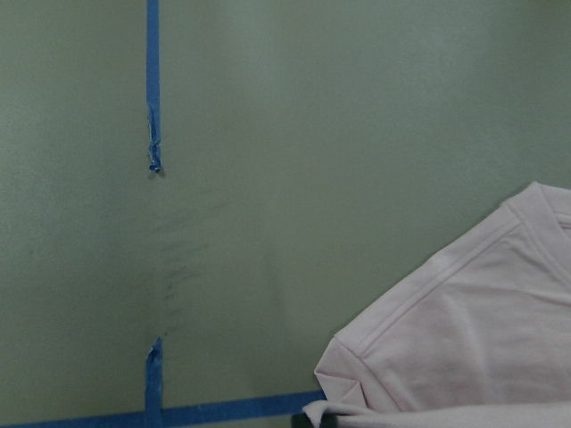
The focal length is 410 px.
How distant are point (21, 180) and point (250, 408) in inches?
8.37

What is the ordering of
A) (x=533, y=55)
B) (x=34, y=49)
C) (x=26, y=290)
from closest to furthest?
(x=26, y=290), (x=533, y=55), (x=34, y=49)

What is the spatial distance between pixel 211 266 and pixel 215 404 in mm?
76

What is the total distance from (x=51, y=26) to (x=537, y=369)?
0.404m

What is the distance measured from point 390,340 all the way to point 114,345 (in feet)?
0.510

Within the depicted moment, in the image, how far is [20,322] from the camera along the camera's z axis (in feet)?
0.813

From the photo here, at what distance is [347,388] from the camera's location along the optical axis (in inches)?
8.60

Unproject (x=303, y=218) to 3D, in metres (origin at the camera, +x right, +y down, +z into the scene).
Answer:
(0.011, 0.001, 0.254)

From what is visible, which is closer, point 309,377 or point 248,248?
point 309,377

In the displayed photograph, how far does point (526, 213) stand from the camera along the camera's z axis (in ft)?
0.794

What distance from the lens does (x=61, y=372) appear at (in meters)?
0.236

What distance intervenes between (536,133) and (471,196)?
0.062m

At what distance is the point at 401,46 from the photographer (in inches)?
11.40

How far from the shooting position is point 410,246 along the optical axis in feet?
0.797

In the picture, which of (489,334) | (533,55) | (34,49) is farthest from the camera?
(34,49)

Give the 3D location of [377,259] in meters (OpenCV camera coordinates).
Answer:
(0.053, 0.025, 0.241)

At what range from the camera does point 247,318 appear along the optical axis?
23.7 centimetres

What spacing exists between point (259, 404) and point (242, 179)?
13.3 centimetres

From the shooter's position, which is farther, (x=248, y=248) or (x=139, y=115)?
(x=139, y=115)

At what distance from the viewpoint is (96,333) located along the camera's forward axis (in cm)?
24.2

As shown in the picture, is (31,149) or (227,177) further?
(31,149)

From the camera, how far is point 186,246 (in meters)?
0.255

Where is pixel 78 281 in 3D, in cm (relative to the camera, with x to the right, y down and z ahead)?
(-12.7, 4.0, 25.3)
